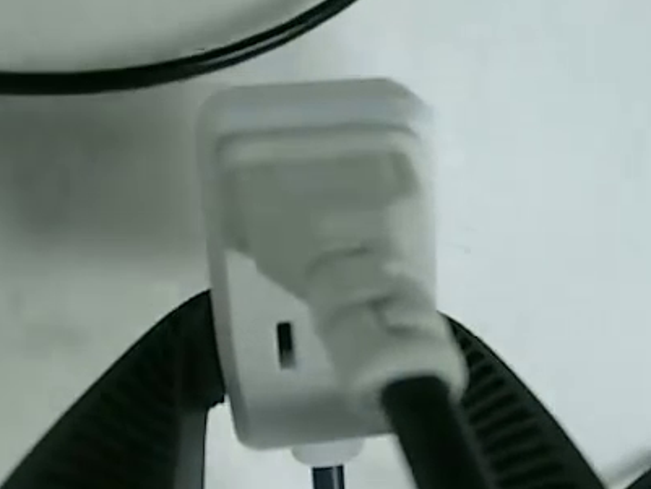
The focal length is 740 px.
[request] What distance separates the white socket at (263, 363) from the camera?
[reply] about 4.3 inches
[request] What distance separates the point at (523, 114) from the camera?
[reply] about 6.3 inches
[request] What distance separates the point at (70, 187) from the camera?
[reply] about 5.1 inches
